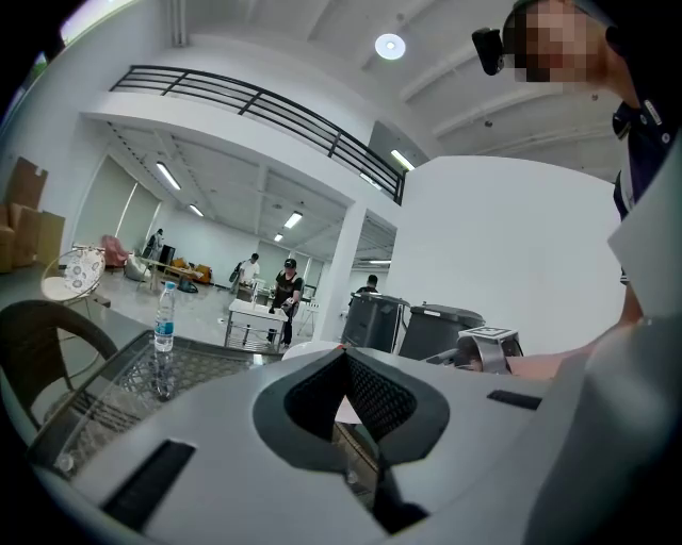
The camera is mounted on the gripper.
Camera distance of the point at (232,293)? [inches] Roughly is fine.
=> 186 in
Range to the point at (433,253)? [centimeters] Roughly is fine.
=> 204 cm
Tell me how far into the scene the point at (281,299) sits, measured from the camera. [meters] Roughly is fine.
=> 2.37 m
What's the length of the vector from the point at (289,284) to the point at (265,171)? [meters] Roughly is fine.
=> 1.76 m
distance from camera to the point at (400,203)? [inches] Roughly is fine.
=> 113 in
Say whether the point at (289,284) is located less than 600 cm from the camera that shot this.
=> yes
